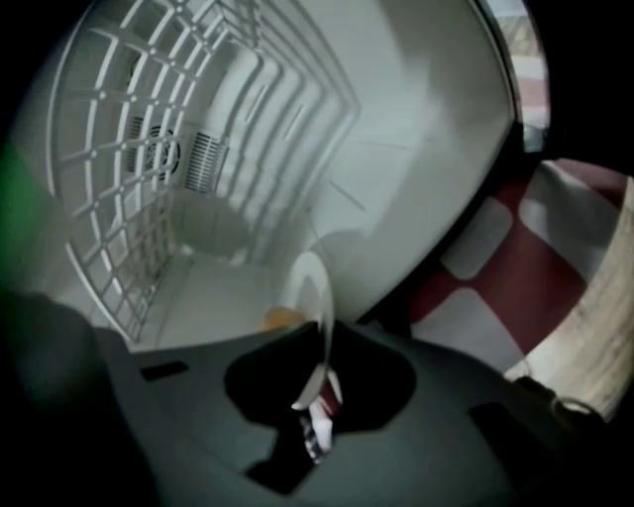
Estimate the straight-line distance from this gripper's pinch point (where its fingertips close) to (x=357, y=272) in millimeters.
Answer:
53

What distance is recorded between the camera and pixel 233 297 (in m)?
0.234

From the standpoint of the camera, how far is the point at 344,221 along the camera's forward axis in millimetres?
149

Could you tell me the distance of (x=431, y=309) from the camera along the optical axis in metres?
0.105

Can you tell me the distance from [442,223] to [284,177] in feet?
0.712

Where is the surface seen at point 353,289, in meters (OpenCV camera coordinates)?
(0.028, 0.033, 0.120)

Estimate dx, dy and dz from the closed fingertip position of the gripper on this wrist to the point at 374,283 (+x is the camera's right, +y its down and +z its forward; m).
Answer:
(0.048, -0.028, -0.002)

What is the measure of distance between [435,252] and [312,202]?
180 mm

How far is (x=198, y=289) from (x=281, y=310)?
168mm

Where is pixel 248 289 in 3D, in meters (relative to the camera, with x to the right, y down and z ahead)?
(-0.135, 0.075, 0.263)

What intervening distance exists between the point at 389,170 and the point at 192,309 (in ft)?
0.997

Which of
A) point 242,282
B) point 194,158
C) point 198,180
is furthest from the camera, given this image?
point 242,282

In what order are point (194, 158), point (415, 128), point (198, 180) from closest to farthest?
point (415, 128), point (194, 158), point (198, 180)

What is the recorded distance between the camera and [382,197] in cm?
11.3

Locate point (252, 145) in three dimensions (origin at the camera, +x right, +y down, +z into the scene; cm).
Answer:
(-9.5, -15.0, 17.6)

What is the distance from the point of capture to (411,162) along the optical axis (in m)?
0.094

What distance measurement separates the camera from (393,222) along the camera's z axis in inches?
3.99

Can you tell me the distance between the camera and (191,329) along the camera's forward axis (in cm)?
15.8

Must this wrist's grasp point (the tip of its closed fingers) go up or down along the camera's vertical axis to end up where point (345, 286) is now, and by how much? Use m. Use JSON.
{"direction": "up", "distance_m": 0.021}

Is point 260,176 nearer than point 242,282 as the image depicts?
Yes

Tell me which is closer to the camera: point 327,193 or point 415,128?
point 415,128

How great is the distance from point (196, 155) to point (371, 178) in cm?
24.0

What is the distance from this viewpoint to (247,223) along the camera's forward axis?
0.247 meters

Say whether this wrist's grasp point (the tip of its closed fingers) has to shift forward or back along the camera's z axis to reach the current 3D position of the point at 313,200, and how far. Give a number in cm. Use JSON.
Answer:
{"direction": "forward", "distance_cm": 11.6}

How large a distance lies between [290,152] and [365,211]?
0.154m

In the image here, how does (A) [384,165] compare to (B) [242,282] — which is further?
(B) [242,282]

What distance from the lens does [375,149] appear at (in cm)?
12.9
